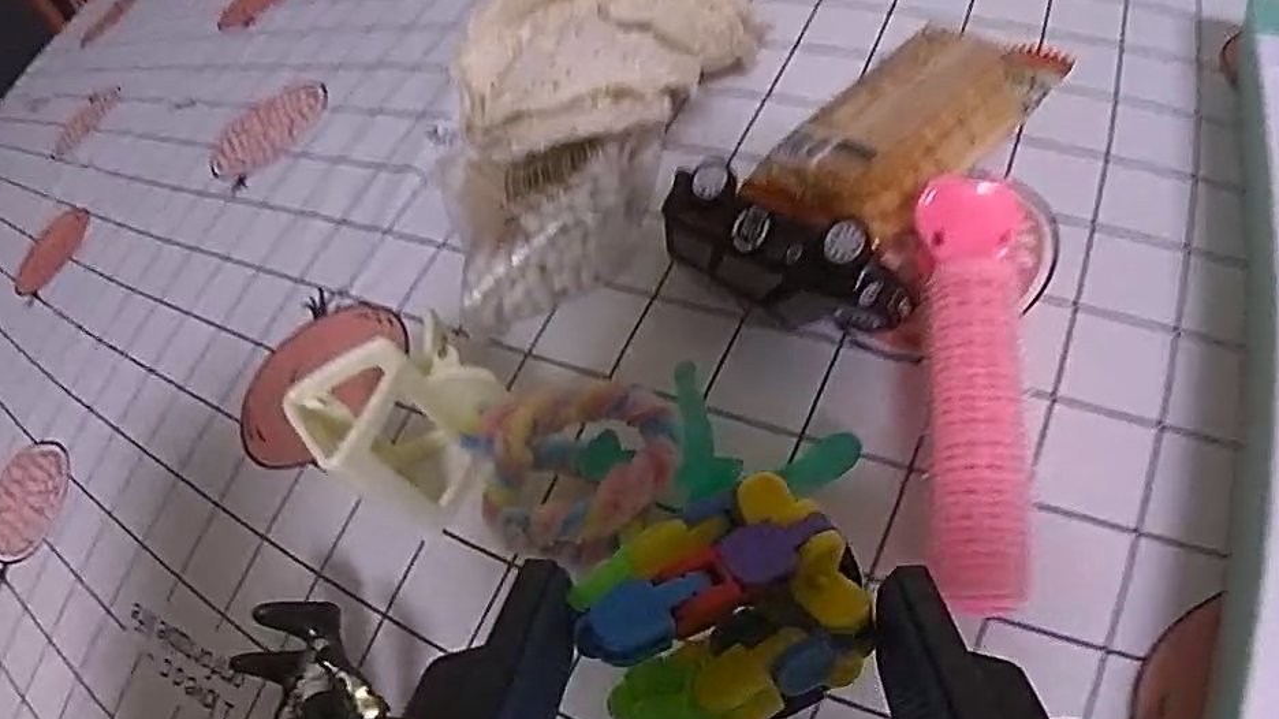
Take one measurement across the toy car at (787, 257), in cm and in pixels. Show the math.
Actual size ~ 7.2 cm
Opposite edges: (663, 202), (911, 312)
Size in the image = sqrt((911 - 663)**2 + (312 - 202)**2) = 271 px
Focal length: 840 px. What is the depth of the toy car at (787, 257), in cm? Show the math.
Depth = focal length * actual size / size in the image = 840 * 7.2 / 271 = 22.3 cm
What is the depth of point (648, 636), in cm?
11.2
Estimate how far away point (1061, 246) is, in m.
0.221
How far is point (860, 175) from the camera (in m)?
0.211
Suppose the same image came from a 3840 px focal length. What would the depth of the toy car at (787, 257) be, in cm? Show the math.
Depth = focal length * actual size / size in the image = 3840 * 7.2 / 271 = 102.0 cm
